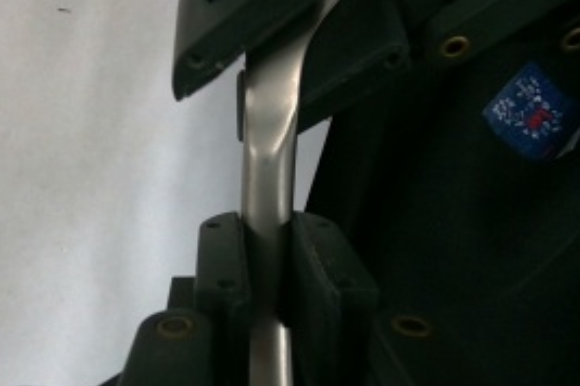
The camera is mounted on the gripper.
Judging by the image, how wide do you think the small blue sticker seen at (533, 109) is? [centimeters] 3.8
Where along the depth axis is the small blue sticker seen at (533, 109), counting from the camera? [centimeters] 20.7
